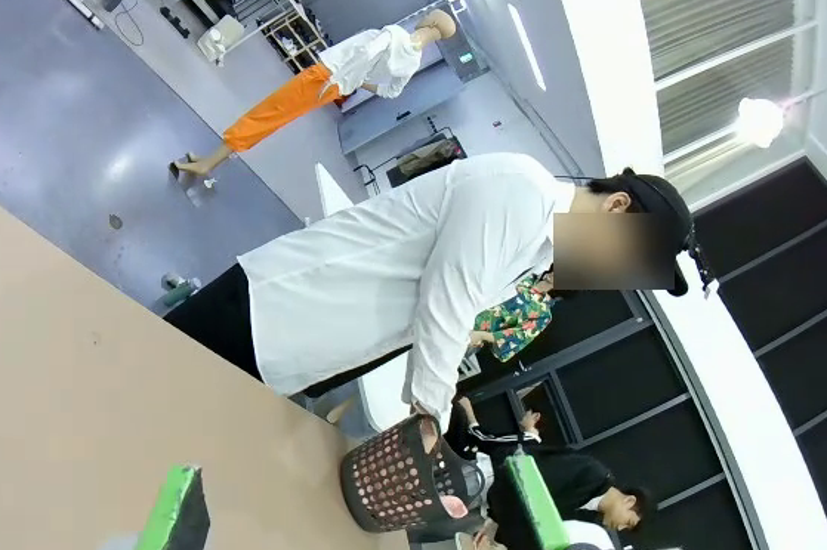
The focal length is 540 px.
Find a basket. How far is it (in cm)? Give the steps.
Location: (394, 481)
Edges: (383, 431), (432, 523)
Size in the image = sqrt((432 - 383)^2 + (523 - 431)^2) = 104 px
True size: about 21.1 cm
Depth = focal length * true size / size in the image = 540 * 21.1 / 104 = 109.6 cm
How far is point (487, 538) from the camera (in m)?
2.239
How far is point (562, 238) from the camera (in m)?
0.907
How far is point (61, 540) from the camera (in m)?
0.465
